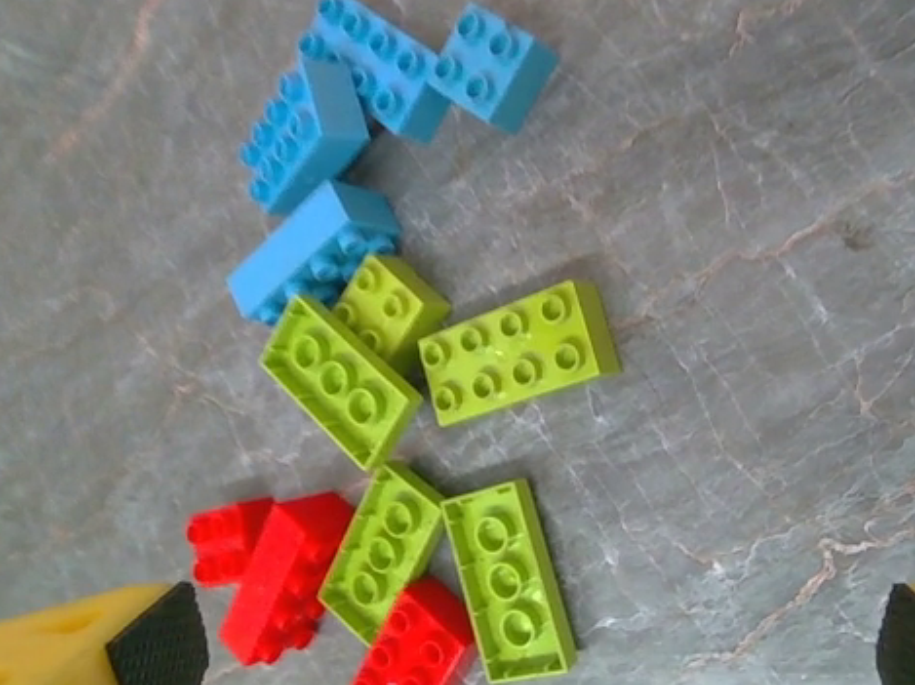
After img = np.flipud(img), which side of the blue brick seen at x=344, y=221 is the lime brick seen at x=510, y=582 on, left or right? right
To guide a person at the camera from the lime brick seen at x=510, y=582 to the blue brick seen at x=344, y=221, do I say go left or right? left
